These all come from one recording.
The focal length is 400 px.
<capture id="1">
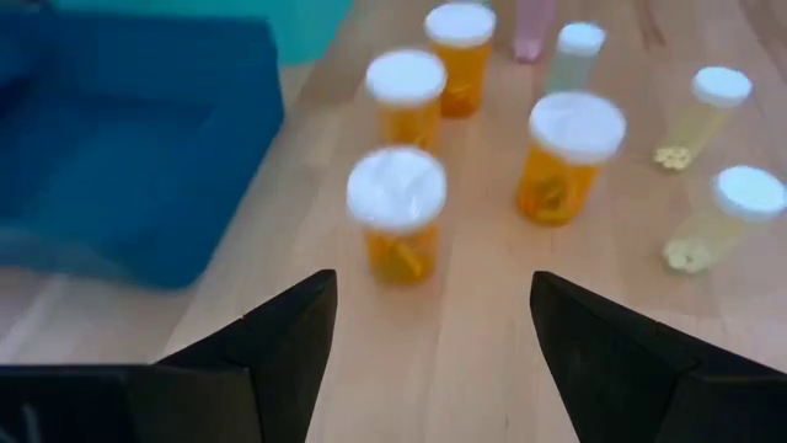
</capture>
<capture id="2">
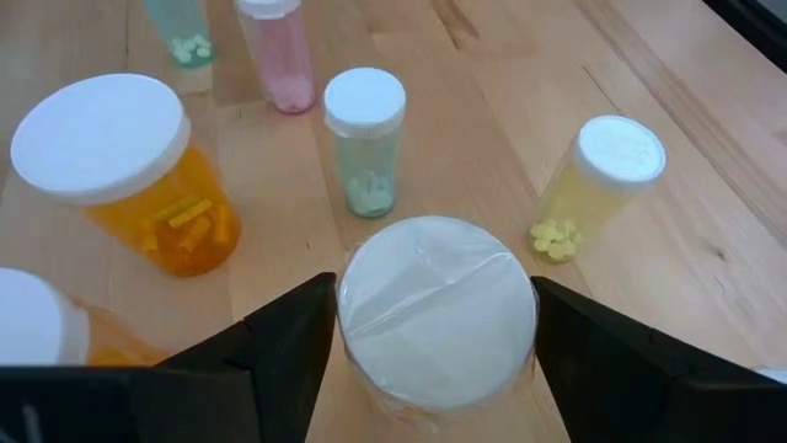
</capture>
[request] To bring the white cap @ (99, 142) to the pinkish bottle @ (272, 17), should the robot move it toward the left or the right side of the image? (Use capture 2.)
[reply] Right
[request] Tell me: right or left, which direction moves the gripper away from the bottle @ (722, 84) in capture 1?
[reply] Left
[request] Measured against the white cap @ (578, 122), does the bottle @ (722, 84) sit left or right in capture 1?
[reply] Right
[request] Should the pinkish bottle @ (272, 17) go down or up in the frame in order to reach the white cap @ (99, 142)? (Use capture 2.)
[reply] Down
